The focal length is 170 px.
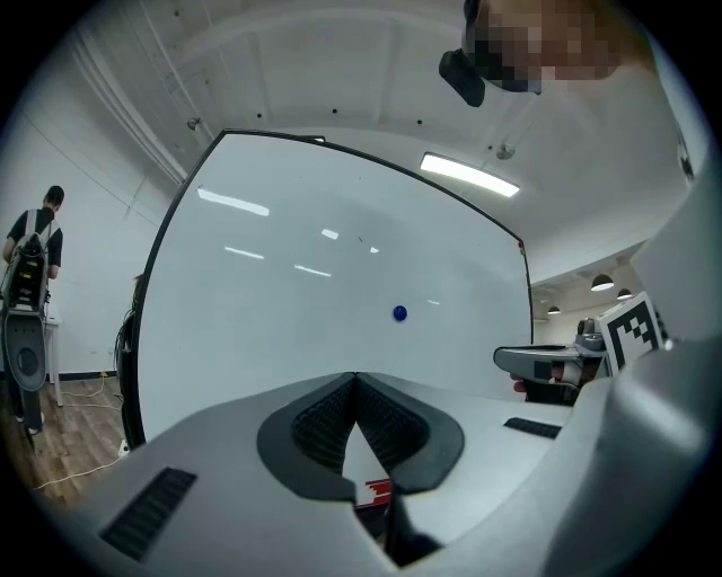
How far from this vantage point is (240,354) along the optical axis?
0.758 feet

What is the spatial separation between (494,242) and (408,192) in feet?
1.211

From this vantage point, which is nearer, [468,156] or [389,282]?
[389,282]

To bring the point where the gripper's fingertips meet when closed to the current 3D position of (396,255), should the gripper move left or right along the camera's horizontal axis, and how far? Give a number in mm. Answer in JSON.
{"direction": "right", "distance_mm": 68}

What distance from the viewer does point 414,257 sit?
1.204 ft

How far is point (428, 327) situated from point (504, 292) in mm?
366

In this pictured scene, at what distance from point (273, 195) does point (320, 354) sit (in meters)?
0.315

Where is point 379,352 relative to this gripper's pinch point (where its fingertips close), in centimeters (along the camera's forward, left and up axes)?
(19.5, -2.7, -6.4)

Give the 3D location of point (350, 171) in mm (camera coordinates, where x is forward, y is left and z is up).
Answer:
(357, 24, 280)

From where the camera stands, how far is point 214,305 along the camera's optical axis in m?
0.229

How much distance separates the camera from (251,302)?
25.0 cm

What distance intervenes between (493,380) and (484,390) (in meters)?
0.050

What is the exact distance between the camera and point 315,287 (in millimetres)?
289

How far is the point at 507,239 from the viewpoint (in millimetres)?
539

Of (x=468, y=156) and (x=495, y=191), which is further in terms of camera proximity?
(x=468, y=156)

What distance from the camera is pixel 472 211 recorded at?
0.483 meters

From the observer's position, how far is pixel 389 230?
0.359 m

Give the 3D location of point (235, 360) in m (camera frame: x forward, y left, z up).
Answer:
(0.226, 0.202, -0.115)

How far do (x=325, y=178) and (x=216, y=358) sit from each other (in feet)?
1.341

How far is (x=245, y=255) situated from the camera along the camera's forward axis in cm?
25.9

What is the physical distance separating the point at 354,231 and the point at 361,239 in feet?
0.069

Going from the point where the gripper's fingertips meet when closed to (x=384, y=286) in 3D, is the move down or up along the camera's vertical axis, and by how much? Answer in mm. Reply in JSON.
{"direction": "up", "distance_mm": 58}

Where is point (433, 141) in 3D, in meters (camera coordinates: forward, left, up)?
(1.696, -0.950, 1.927)

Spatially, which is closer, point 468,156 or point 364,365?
point 364,365

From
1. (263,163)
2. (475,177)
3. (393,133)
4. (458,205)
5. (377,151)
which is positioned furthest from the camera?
(377,151)

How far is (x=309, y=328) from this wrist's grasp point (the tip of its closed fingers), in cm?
18.9

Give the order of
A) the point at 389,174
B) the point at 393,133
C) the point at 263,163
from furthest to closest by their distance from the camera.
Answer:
1. the point at 393,133
2. the point at 389,174
3. the point at 263,163
